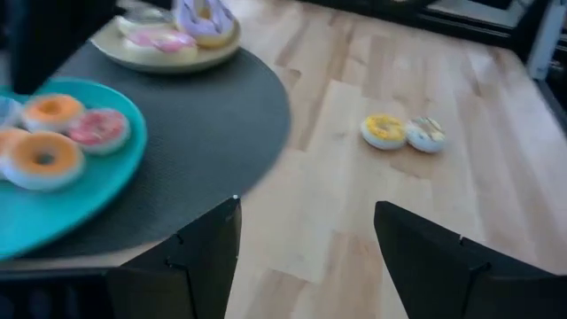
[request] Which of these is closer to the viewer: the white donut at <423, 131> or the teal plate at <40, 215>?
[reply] the teal plate
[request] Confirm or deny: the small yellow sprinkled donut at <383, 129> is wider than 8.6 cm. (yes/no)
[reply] no
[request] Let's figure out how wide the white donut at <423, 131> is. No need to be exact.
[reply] 4 cm
